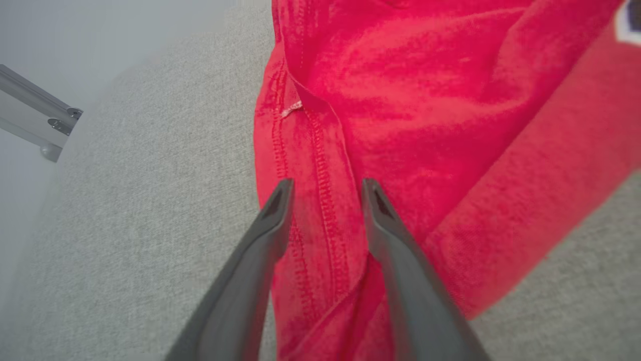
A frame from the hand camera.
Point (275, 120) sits 14 centimetres from the camera.
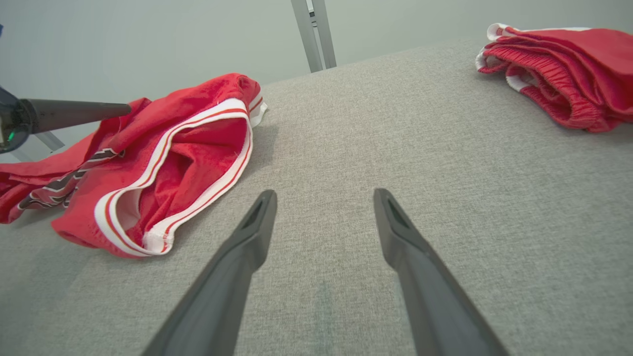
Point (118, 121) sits 26 centimetres from the camera.
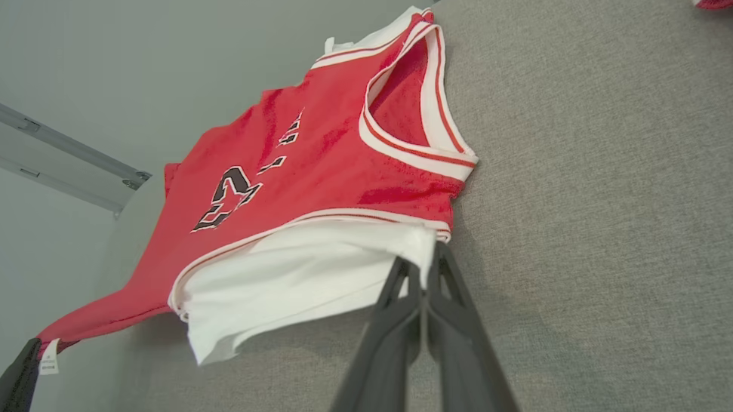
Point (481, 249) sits 22 centimetres from the camera.
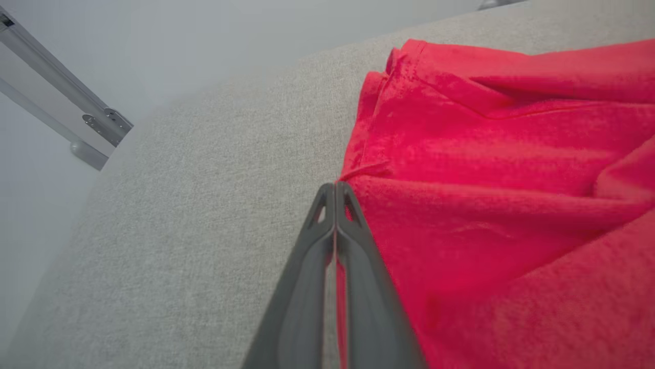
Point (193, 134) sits 25 centimetres from the camera.
